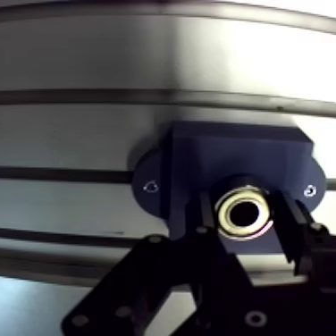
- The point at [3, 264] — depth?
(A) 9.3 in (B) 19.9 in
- A
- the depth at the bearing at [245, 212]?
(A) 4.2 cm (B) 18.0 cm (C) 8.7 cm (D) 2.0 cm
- B
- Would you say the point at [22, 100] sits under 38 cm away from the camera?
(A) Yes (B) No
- A
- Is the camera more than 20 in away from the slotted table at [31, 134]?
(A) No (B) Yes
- A
